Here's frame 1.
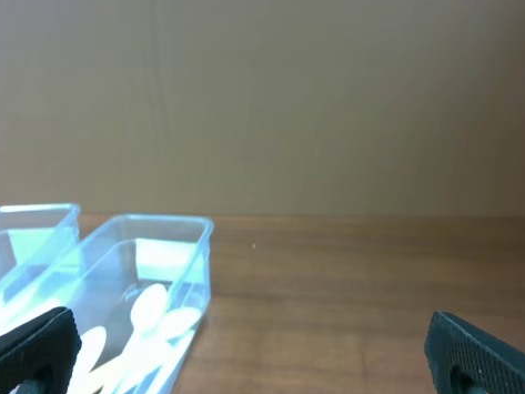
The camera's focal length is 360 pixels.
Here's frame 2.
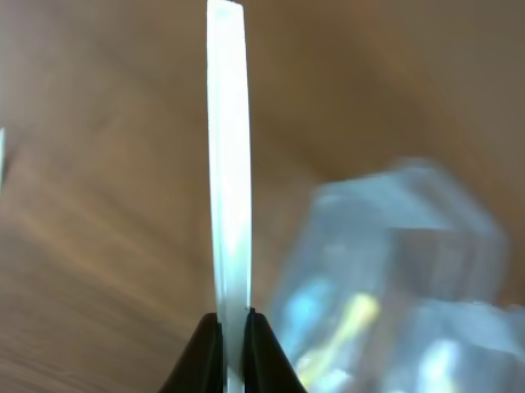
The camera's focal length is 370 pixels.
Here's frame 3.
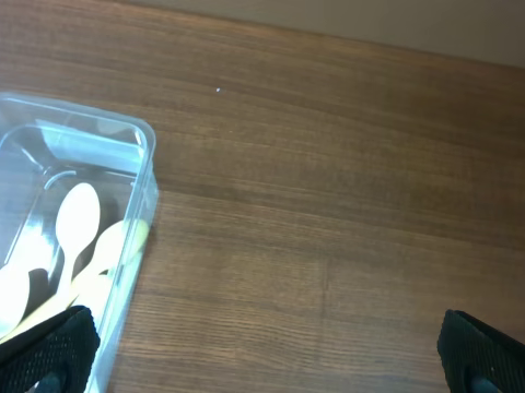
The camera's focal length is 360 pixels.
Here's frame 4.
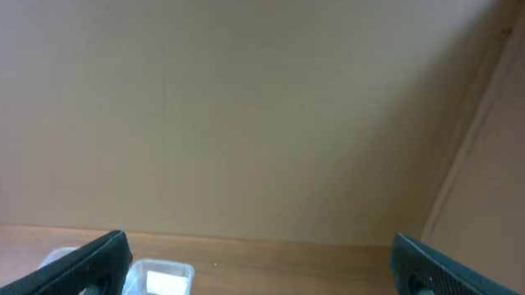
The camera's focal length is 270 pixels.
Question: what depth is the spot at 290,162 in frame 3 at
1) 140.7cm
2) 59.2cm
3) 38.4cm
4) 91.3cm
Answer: 3)

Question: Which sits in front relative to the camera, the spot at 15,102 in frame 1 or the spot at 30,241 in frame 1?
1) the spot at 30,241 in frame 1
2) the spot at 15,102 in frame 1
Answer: 1)

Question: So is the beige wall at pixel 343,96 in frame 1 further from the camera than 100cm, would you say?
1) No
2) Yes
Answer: 1)

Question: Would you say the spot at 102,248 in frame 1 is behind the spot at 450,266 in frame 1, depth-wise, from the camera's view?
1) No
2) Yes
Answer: 1)

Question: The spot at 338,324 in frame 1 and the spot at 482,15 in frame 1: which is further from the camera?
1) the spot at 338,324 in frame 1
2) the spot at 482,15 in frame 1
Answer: 2)

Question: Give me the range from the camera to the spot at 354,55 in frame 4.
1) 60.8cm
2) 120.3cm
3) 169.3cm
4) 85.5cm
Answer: 1)

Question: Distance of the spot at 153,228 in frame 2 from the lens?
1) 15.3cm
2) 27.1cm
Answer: 2)

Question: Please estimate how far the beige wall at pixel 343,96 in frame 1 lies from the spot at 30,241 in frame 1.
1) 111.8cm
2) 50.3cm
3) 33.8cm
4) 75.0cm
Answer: 2)

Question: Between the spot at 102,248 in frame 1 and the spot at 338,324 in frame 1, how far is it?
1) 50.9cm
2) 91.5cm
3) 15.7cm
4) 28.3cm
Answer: 4)

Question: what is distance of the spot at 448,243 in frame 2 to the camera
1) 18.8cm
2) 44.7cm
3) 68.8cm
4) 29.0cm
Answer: 2)

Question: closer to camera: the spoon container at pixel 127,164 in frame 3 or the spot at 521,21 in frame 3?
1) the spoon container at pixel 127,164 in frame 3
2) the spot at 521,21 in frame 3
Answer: 1)

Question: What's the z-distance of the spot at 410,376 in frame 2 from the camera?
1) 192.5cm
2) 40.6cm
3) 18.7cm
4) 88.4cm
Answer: 2)

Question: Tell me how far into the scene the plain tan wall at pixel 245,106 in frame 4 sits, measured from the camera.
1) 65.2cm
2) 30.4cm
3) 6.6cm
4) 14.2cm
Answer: 1)

